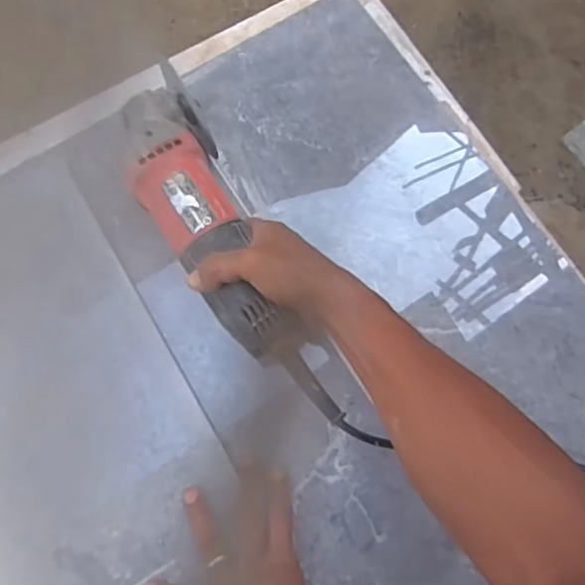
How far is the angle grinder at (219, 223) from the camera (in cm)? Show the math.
Endpoints: (161, 67), (336, 423)
Actual span ≈ 33.5 cm
Span in pixels = √((336 − 161)² + (423 − 67)²) = 397 px
Focal length ≈ 580 px
Distance = focal length × actual span / span in pixels = 580 × 33.5 / 397 = 48.9 cm
